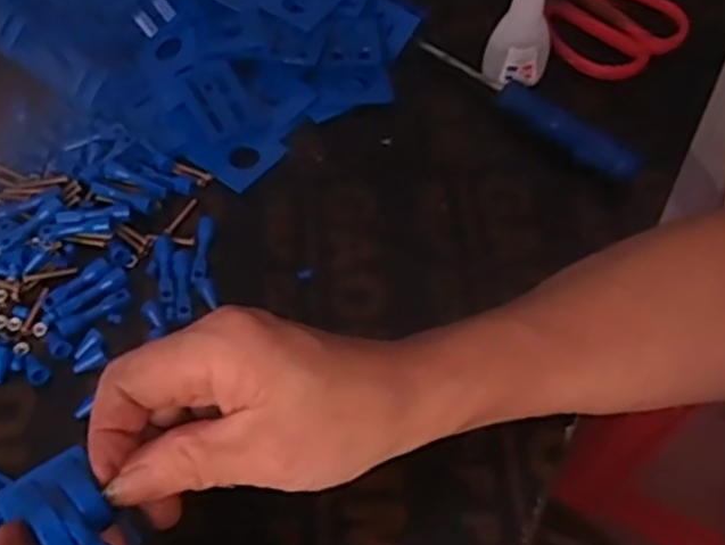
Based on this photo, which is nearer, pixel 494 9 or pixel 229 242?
pixel 229 242

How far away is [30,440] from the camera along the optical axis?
1.165ft

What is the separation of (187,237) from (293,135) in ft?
0.288

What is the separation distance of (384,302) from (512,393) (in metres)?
0.100

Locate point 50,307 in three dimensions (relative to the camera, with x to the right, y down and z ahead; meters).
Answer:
(-0.150, 0.017, 0.388)

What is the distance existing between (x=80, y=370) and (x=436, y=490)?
17.0cm

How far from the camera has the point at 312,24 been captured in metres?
0.488

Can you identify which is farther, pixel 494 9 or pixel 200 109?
pixel 494 9

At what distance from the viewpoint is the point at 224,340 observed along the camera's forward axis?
0.904 feet

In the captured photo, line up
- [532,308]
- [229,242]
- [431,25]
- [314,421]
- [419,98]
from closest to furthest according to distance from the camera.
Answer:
[314,421]
[532,308]
[229,242]
[419,98]
[431,25]

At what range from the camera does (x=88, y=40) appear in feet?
1.616

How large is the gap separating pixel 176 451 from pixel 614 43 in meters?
0.365

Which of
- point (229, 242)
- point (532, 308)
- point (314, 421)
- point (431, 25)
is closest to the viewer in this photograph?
point (314, 421)

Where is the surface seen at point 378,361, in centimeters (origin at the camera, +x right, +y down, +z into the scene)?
(0.6, 3.2, 29.9)

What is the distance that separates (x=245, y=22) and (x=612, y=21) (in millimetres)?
221

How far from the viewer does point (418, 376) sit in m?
0.303

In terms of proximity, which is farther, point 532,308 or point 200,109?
point 200,109

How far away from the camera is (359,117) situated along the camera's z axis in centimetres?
46.7

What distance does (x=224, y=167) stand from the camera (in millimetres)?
446

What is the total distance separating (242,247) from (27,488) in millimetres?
167

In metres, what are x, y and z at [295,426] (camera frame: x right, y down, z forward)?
(-0.023, 0.052, 0.278)

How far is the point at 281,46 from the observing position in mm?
477

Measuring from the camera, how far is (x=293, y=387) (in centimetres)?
27.9
